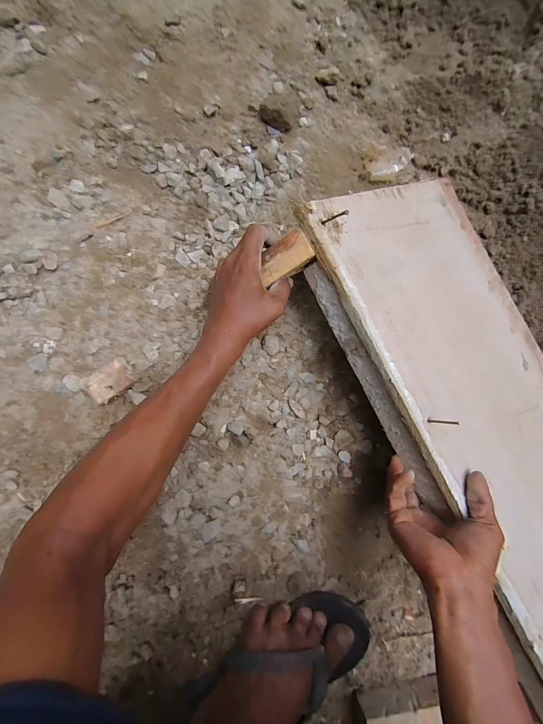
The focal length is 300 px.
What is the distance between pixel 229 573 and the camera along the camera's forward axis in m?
0.37

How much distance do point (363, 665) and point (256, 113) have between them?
818 mm

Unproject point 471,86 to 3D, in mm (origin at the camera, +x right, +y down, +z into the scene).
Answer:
(330, -454, 488)

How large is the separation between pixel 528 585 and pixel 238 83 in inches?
30.92

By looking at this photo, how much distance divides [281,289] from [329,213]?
0.10 metres

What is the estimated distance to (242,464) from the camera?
38.7 cm

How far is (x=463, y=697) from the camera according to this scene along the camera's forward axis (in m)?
0.22

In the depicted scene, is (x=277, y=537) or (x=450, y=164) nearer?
(x=277, y=537)

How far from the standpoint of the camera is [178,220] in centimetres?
43.3

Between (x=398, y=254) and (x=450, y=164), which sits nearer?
(x=398, y=254)

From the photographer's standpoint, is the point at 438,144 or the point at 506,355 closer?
the point at 506,355

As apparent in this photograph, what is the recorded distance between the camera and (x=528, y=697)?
36.5 centimetres

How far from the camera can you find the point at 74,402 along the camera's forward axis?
1.274 ft

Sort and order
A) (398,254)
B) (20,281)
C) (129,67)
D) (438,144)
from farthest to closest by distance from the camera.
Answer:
(438,144) > (129,67) > (20,281) > (398,254)

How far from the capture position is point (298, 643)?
0.34m

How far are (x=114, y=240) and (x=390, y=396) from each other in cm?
41.8

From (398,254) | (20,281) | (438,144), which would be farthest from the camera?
(438,144)

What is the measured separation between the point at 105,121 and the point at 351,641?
2.596ft

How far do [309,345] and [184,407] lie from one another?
8.61 inches

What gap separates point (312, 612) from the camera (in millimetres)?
362

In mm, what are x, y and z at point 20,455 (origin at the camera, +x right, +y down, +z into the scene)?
(-328, 122, 388)

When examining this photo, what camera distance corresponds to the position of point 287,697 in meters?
0.32

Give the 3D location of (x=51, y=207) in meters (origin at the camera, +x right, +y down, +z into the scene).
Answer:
(-0.319, -0.224, 0.429)
